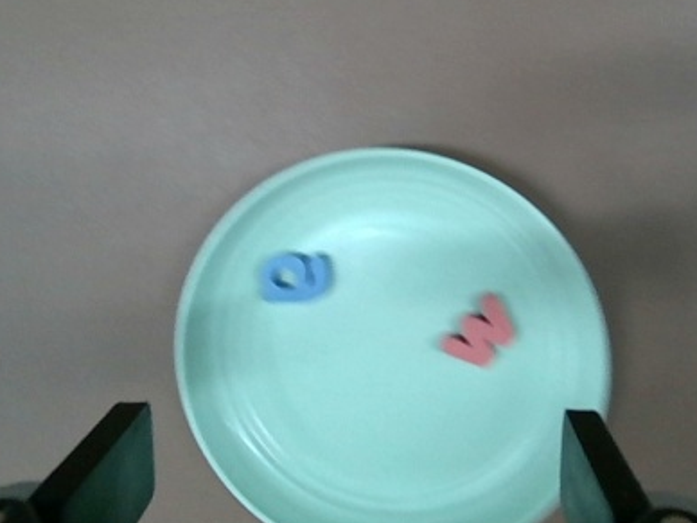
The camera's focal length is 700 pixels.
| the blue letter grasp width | 1 in |
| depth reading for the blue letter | 13 in |
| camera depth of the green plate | 14 in |
